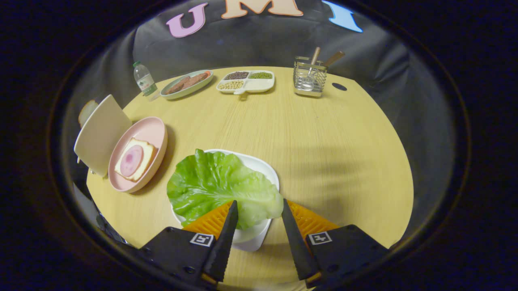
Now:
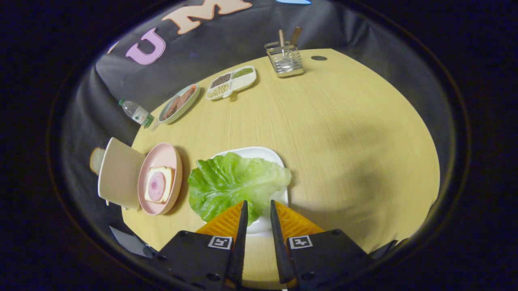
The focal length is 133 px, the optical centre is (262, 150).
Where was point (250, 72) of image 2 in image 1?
[269, 78]
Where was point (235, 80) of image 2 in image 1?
[251, 81]
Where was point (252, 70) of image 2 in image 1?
[271, 77]
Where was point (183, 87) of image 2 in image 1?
[197, 69]
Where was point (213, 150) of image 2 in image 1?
[205, 143]
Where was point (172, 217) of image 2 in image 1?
[137, 198]
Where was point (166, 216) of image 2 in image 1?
[132, 196]
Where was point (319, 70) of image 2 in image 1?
[335, 98]
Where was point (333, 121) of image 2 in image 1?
[332, 153]
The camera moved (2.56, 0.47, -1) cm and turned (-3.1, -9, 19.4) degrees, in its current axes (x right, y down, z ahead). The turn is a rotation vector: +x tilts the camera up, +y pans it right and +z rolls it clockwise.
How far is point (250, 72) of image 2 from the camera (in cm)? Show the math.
Same point in image 1: (269, 78)
Lens distortion: too large to triangulate
Depth by eye ≈ 34.6 cm
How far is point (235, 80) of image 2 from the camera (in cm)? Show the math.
Same point in image 1: (251, 81)
Lens distortion: too large to triangulate
Depth by eye ≈ 34.3 cm
